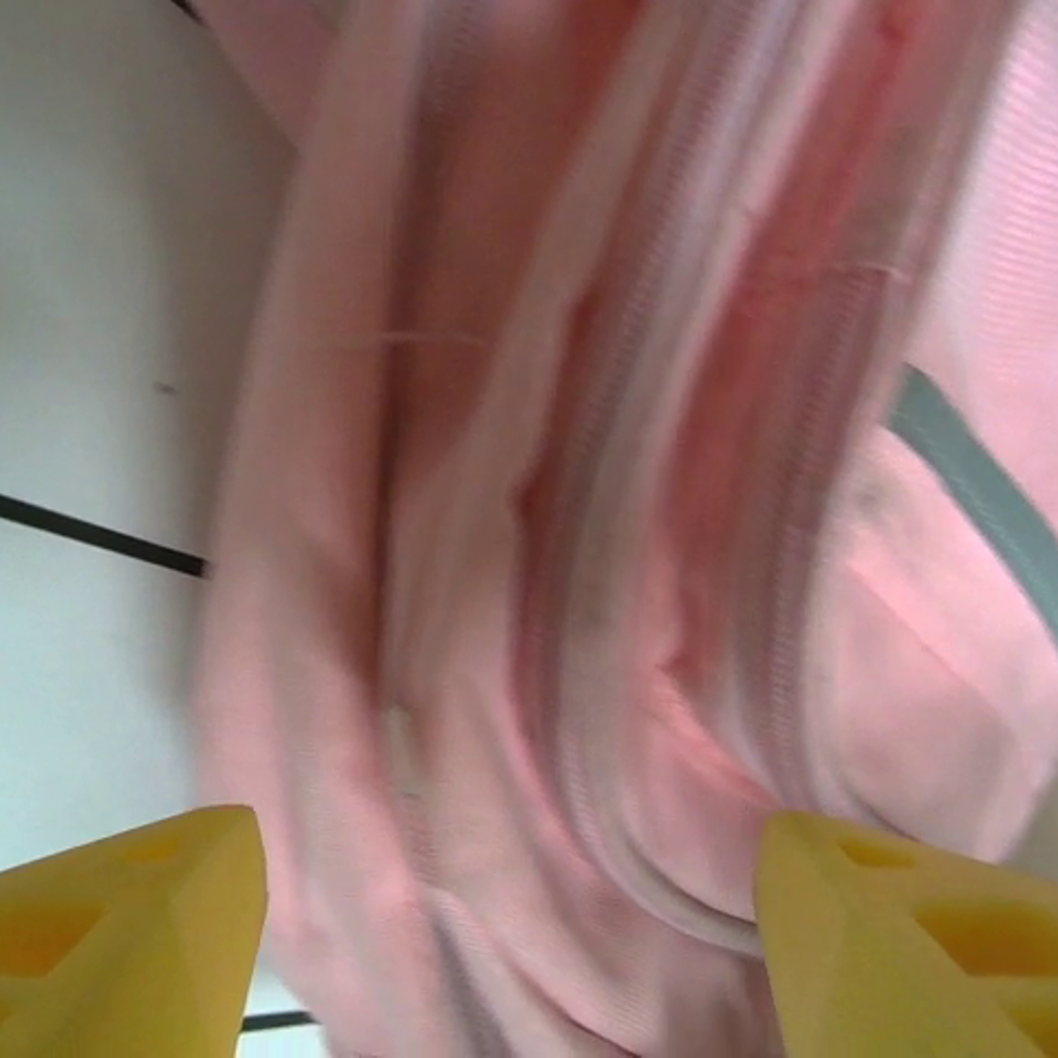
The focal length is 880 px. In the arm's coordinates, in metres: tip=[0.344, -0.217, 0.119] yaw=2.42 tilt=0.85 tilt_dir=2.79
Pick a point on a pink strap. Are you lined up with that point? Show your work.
Pink strap: pixel (276, 42)
Where the gripper would land if lowered straight down: (91, 638)
Offset right in the image ≈ 0.040 m
Offset up in the image ≈ 0.114 m
Image right, in the arm's axes = (cos(yaw), sin(yaw)) = (cos(2.42), sin(2.42)) = (-0.751, 0.661)
Image up, in the arm's axes = (-sin(yaw), cos(yaw)) = (-0.661, -0.751)
Move = offset right × image right + offset up × image up = 0.040 × (-0.751, 0.661) + 0.114 × (-0.661, -0.751) = (-0.105, -0.059) m
Goal = tip + move = (0.344, -0.217) + (-0.105, -0.059) = (0.239, -0.276) m
Distance to move = √((-0.105)² + (-0.059)²) = 0.120 m
Lined up (within 0.02 m)? 0.120 ≥ 0.02, so no
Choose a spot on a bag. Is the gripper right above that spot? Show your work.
Bag: pixel (552, 441)
Where the gripper would land if lowered straight down: (91, 638)
Offset right in the image ≈ 0.032 m
Offset up in the image ≈ 0.040 m
Image right, in the arm's axes = (cos(yaw), sin(yaw)) = (cos(2.42), sin(2.42)) = (-0.751, 0.661)
Image up, in the arm's axes = (-sin(yaw), cos(yaw)) = (-0.661, -0.751)
Move = offset right × image right + offset up × image up = 0.032 × (-0.751, 0.661) + 0.040 × (-0.661, -0.751) = (-0.050, -0.009) m
Goal = tip + move = (0.344, -0.217) + (-0.050, -0.009) = (0.294, -0.226) m
Distance to move = √((-0.050)² + (-0.009)²) = 0.051 m
Lined up (within 0.02 m)? 0.051 ≥ 0.02, so no
